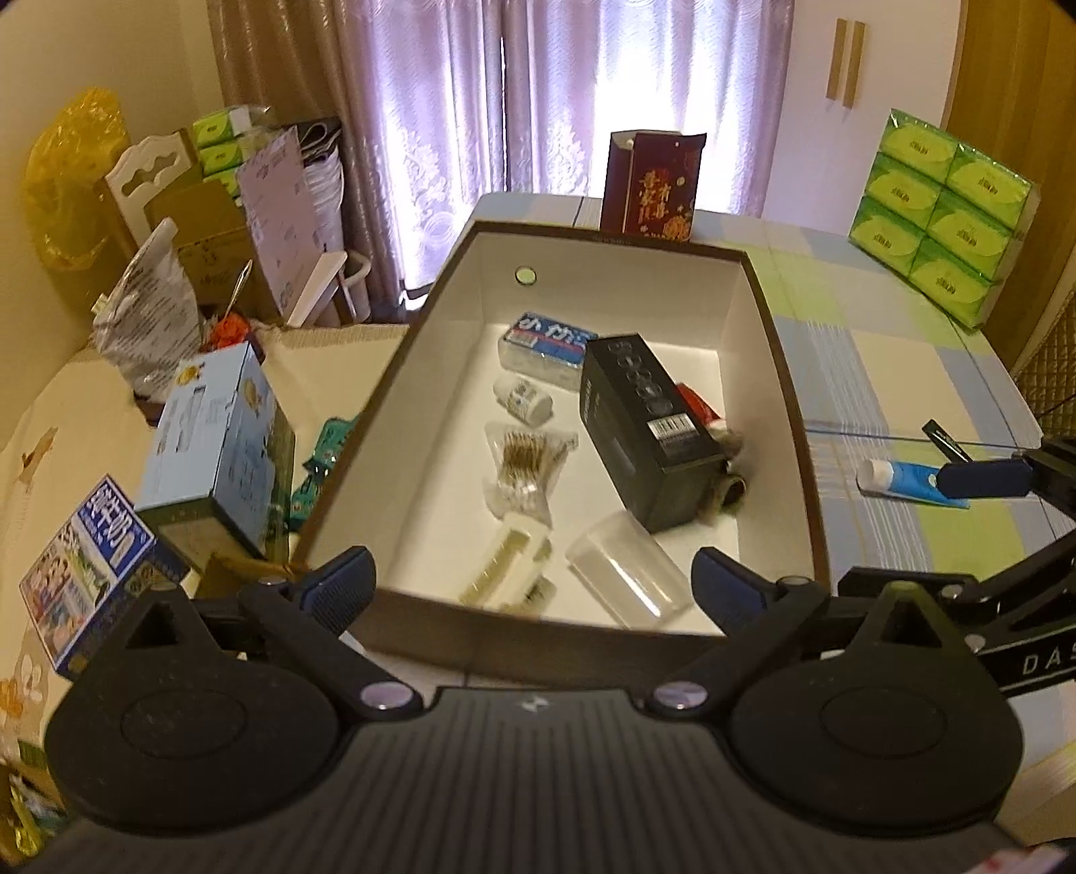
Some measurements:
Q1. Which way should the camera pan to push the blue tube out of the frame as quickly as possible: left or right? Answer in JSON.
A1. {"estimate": "left"}

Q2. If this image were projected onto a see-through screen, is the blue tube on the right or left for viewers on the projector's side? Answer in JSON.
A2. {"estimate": "right"}

